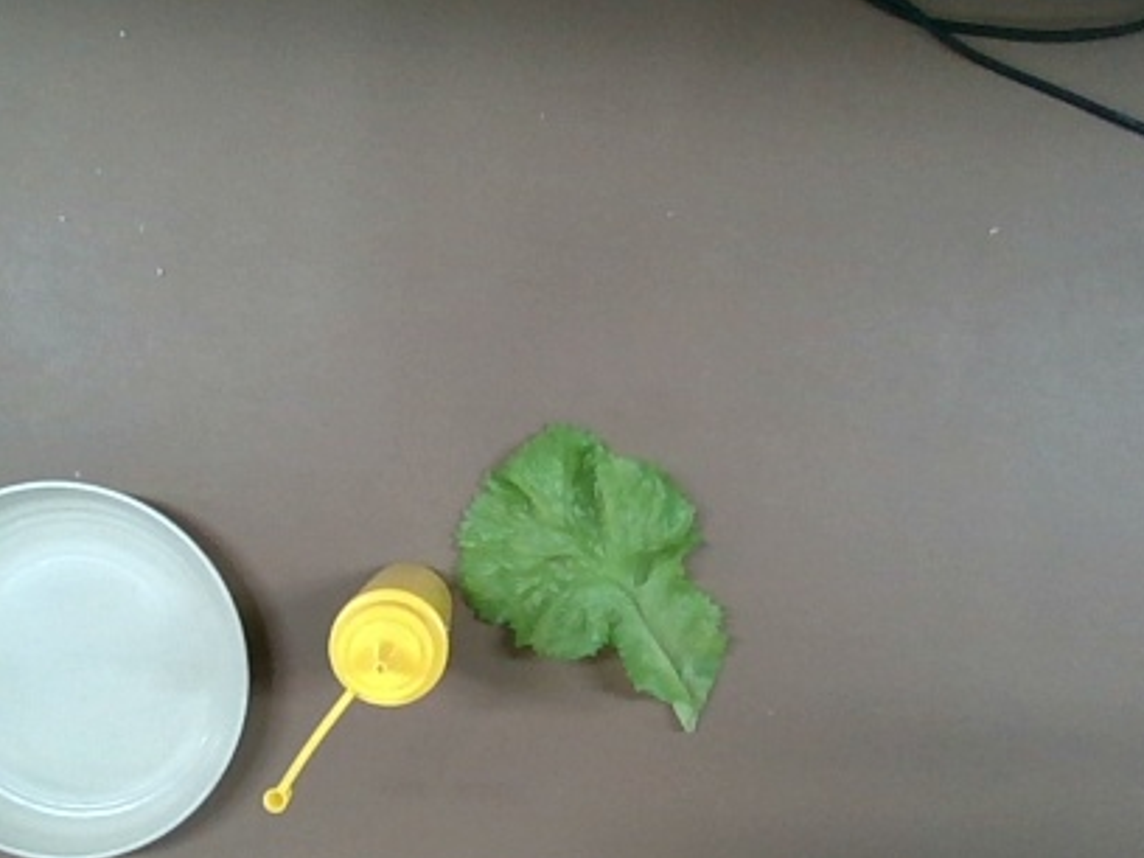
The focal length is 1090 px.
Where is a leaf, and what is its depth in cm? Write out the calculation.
Position in the image: (581, 534)
Opposite edges: (473, 497), (721, 623)
Apparent span = √((721 − 473)² + (623 − 497)²) = 278 px
Physical span ≈ 14.4 cm
Distance = focal length × physical span / apparent span = 1090 × 14.4 / 278 = 56.5 cm
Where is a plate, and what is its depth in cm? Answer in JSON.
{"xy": [57, 668], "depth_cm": 57.5}
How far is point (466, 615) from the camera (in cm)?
57.7
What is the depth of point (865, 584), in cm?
57.0
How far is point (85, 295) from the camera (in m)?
0.568
